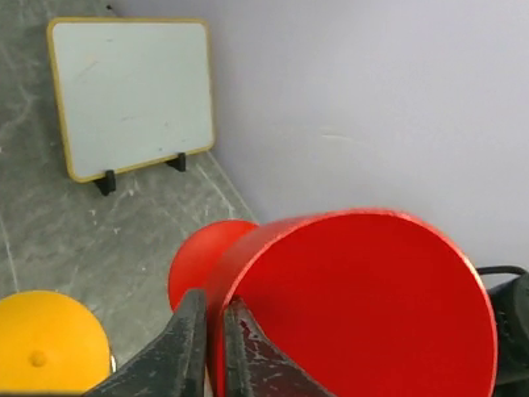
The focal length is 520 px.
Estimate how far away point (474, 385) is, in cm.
16.1
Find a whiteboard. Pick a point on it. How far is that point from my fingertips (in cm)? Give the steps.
Where the fingertips would meet: pixel (225, 299), depth ≈ 14.9 cm
Whiteboard: pixel (130, 76), depth ≈ 73.9 cm
Ahead = object depth - fingertip depth = 73.9 - 14.9 = 59.0 cm
Right of the fingertips ≈ -13.1 cm
Down from the fingertips ≈ -24.6 cm
Straight-line distance = √(ahead² + right² + down²) = √(59.0² + (-13.1)² + (-24.6)²) = 65.3 cm
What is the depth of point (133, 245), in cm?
75.0
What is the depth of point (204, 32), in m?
0.84
